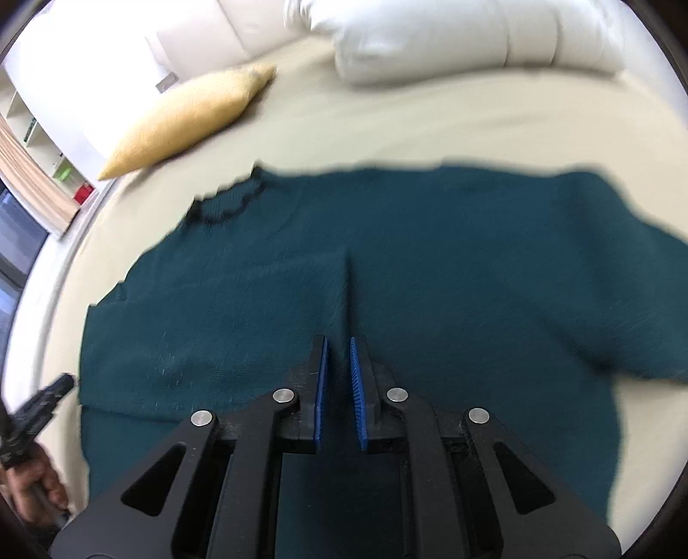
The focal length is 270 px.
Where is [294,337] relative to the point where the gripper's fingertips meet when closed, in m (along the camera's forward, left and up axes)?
(0.031, 0.026, -0.002)

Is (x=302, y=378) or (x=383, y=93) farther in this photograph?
(x=383, y=93)

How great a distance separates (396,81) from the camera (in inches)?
13.06

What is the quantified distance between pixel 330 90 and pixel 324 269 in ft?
1.305

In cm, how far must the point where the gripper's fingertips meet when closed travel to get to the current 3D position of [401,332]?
4.2

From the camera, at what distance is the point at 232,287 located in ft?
0.666

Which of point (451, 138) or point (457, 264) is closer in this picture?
point (457, 264)

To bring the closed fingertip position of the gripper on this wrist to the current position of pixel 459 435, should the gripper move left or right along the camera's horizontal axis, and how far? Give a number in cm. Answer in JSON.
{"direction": "right", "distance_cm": 3.6}

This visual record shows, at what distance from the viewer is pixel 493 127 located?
0.214 meters

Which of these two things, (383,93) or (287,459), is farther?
(383,93)

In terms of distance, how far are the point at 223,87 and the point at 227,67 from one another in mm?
1323

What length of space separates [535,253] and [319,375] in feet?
0.536

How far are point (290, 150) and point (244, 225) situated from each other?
0.412 feet

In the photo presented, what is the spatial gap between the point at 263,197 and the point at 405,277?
0.166 metres

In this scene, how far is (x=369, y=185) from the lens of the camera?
8.46 inches

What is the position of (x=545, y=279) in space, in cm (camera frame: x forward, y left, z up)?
(13.5, -13.9, -0.3)

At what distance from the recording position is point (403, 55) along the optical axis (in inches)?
10.97

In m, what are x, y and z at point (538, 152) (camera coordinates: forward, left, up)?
(0.180, -0.198, 0.120)

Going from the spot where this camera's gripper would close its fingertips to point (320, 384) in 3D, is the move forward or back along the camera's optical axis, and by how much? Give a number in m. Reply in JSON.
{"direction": "back", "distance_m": 0.038}

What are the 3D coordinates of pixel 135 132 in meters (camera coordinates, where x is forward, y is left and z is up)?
(0.436, 0.481, 0.347)

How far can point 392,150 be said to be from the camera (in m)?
0.234

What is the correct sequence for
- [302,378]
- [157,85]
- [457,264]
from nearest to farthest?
[302,378] → [457,264] → [157,85]

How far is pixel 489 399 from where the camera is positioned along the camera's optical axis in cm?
11.3

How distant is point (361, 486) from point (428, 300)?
115 millimetres

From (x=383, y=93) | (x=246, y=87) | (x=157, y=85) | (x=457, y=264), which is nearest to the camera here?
(x=457, y=264)

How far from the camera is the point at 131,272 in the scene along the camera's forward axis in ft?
0.944

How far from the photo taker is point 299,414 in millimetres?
77
